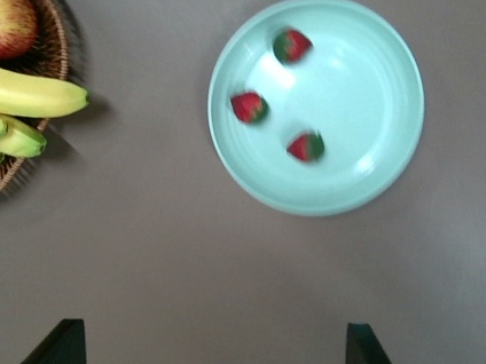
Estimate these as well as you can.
- is the camera less than 10 inches away from the spot at pixel column 41, row 235
Answer yes or no.
= No
- What's the range from the camera to the spot at pixel column 81, row 185? Report lengths in inches. Number only.
= 18.8
- Where along the depth axis is the spot at pixel column 69, row 32, counting from the camera? Report lengths in inches. Number only.
= 17.7
- Estimate how far the spot at pixel column 93, row 133 lies from the spot at pixel column 198, row 234 in the physical scene. Report lengths in inches. Number only.
= 6.0
- please estimate depth for the spot at pixel column 475, row 211
Report lengths in inches. Number only.
= 17.1
- Length of the straight line joining the spot at pixel column 475, row 211 and the spot at pixel column 41, row 235? Report lengths in inches. Number only.
= 18.0
- How far apart are the spot at pixel column 242, row 240 and the spot at pixel column 81, row 185 in real space, point to point? Report lengths in inches. Number only.
= 7.2
